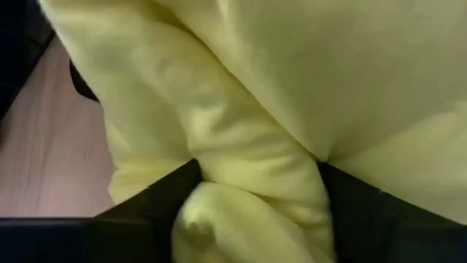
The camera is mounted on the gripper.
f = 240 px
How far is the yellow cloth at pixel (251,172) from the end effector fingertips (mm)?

28 millimeters

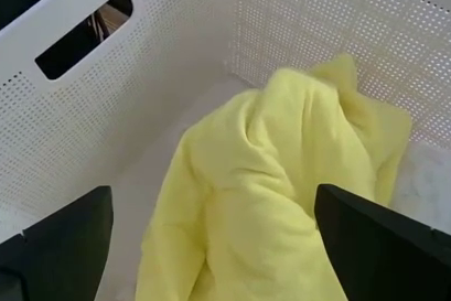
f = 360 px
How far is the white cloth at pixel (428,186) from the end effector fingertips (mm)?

199 millimeters

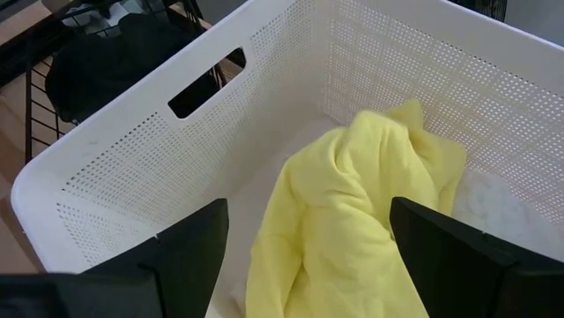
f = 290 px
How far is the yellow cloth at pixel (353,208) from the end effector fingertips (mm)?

110 millimeters

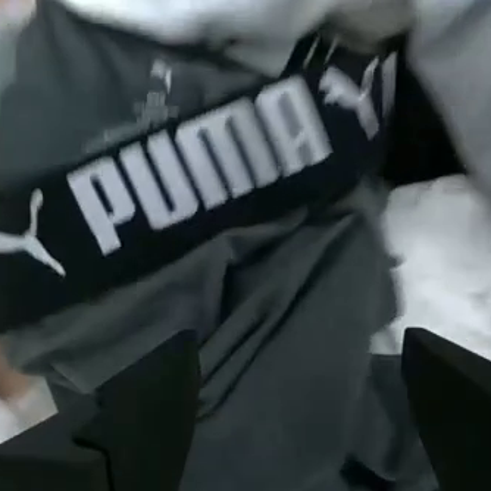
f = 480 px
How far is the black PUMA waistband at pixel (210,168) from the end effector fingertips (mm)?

76 millimeters

